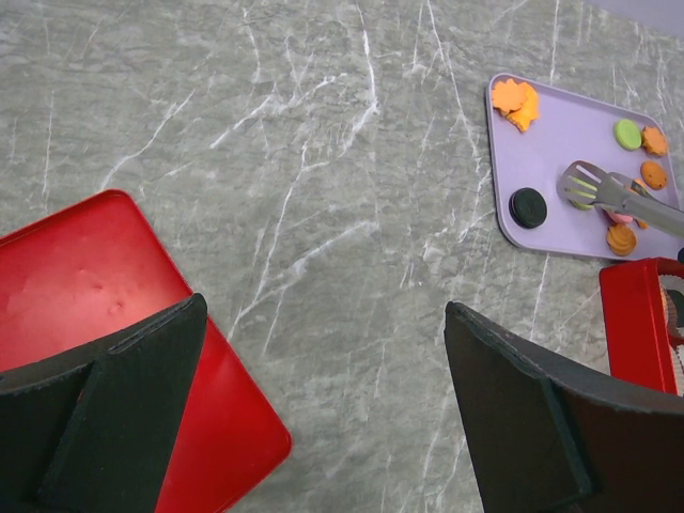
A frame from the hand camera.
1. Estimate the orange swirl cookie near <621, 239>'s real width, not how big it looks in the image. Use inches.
1.5 in.
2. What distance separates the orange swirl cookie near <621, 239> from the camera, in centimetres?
50.1 cm.
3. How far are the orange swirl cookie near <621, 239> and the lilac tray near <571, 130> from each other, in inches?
6.0 in.
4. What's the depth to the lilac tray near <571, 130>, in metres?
0.533 m.
